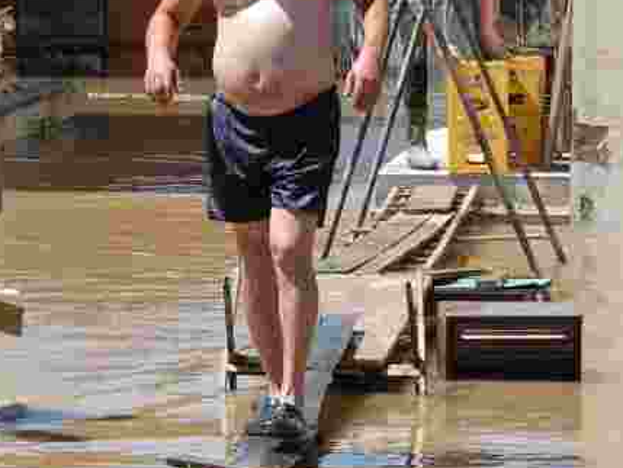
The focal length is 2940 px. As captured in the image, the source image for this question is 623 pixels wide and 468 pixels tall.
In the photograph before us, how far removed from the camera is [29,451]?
9.86 meters

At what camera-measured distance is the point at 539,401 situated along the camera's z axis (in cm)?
1093

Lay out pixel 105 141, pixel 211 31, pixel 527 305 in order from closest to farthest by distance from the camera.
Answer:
pixel 527 305
pixel 105 141
pixel 211 31

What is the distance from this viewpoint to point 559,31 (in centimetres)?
1974

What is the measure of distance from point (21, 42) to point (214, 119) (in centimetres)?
2710

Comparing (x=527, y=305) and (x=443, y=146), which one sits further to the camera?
(x=443, y=146)

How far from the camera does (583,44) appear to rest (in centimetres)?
1583

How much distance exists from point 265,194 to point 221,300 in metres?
3.97

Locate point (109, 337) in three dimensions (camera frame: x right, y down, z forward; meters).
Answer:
(-0.86, 0.44, 12.58)

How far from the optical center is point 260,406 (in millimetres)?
9805

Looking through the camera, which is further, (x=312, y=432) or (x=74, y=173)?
(x=74, y=173)

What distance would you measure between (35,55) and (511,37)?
46.7 feet

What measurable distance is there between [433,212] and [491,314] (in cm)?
457

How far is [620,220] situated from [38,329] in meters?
4.13

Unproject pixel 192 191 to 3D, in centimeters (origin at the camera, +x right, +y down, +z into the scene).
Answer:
(-77, -28, 1908)

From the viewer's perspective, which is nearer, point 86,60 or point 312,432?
point 312,432

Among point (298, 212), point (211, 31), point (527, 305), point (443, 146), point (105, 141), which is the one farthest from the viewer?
point (211, 31)

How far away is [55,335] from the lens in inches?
498

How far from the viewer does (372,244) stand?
1446cm

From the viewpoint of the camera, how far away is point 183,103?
93.2 feet

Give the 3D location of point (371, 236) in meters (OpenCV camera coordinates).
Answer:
(0.30, 0.01, 14.85)

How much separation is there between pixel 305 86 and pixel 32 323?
3.66 metres

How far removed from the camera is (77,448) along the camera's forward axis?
995 centimetres
